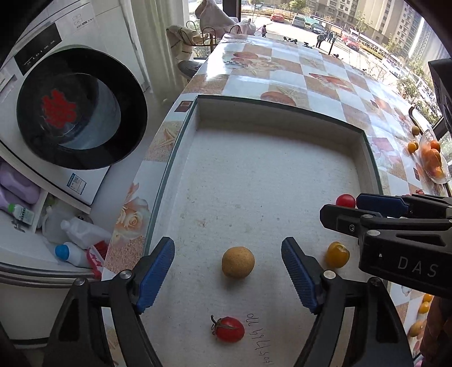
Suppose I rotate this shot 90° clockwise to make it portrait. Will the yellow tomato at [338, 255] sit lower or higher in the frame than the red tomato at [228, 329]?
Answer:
Lower
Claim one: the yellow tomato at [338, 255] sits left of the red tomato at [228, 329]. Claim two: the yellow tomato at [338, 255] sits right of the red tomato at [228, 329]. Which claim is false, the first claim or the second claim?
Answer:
The first claim
